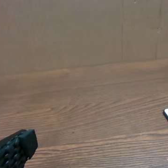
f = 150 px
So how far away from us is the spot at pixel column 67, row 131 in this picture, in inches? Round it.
13 inches

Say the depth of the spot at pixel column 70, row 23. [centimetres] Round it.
56 centimetres

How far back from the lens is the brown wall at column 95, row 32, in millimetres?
573 millimetres

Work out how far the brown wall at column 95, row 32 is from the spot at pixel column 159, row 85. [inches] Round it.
12 inches

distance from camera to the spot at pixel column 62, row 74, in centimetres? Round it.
60 centimetres

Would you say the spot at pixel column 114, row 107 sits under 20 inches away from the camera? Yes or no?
Yes

